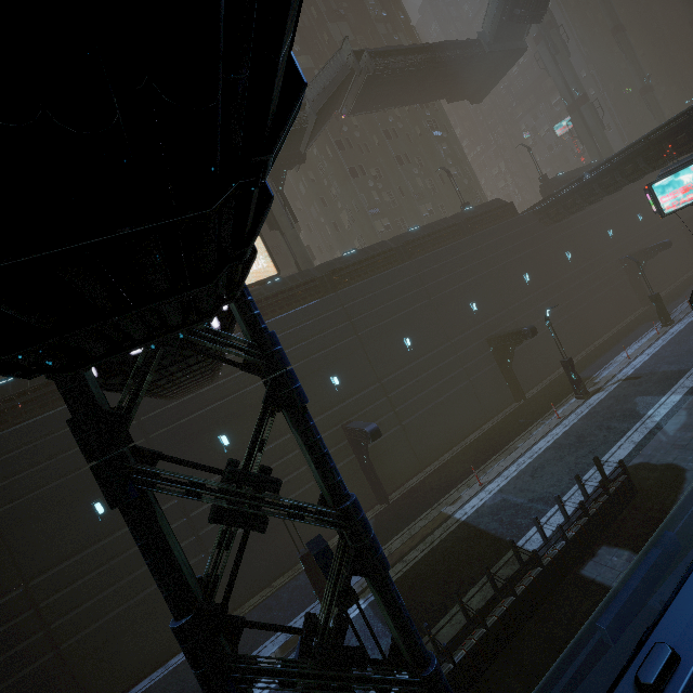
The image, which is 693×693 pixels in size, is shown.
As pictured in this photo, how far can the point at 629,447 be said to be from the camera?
1419 cm

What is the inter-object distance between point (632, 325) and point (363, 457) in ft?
82.4

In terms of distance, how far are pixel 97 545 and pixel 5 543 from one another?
3.29 m

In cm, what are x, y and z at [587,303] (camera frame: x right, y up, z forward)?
(1990, 353, 2862)

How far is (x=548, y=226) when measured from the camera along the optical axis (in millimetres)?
28656

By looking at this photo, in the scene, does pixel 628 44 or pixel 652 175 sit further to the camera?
pixel 628 44

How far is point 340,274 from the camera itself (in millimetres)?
21484

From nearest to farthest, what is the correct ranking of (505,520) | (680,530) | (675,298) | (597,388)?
(680,530) → (505,520) → (597,388) → (675,298)

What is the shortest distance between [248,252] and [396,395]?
18.4 meters

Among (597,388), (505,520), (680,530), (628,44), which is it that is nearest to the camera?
(680,530)

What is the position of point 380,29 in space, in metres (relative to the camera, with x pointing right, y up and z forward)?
(3.83, 35.56, 38.91)

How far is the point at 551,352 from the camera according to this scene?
2653 centimetres

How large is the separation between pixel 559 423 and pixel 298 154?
2457 cm

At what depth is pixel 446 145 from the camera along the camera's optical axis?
1559 inches

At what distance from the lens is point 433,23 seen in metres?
67.9

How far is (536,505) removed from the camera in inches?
534

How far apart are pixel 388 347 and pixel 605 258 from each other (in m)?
23.5

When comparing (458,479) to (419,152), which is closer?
(458,479)

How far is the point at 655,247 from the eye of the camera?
2861 cm

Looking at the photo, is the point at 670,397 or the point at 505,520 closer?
the point at 505,520

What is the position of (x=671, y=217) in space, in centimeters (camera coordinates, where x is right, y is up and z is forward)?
(3337, 1327, 3553)

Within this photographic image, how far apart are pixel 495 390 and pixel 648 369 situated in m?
8.25

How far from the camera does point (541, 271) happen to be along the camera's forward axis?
27609 mm
